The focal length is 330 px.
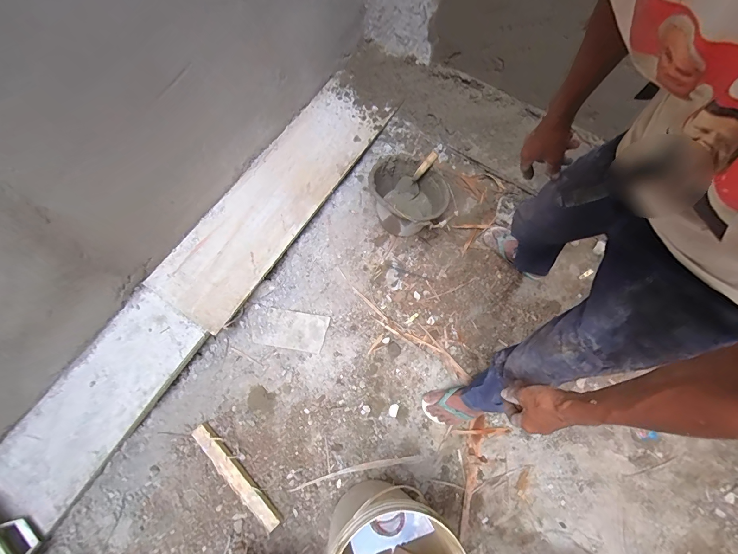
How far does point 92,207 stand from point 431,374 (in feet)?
3.893

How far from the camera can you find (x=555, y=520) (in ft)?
3.199

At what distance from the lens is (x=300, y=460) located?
43.66 inches

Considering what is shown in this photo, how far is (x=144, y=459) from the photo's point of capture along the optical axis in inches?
43.60

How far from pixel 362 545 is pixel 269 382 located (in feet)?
1.919

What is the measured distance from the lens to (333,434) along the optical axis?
3.704 feet

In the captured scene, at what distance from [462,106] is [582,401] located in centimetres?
142.0

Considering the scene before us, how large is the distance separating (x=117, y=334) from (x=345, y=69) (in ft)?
5.087

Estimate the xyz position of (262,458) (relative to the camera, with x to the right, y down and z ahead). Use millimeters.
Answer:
(-368, 626, 1121)

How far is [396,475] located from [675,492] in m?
0.857

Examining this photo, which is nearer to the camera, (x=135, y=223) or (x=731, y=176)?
(x=731, y=176)

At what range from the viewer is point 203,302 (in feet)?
3.891

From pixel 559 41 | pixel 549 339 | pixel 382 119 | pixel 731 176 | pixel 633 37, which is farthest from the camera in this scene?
pixel 382 119

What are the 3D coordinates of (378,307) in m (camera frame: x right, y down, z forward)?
(0.039, 0.119, 1.275)

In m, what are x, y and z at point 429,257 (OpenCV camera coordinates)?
(0.249, -0.079, 1.338)

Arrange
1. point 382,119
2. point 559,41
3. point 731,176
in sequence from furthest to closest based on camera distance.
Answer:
point 382,119 → point 559,41 → point 731,176

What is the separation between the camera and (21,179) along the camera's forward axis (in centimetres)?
79.2

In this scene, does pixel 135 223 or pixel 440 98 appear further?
pixel 440 98

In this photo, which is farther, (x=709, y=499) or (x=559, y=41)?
(x=559, y=41)

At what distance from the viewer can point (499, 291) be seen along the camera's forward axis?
1268mm

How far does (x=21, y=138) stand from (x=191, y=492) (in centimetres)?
110.2

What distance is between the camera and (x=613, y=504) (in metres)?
0.983

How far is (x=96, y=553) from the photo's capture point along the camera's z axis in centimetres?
102.9
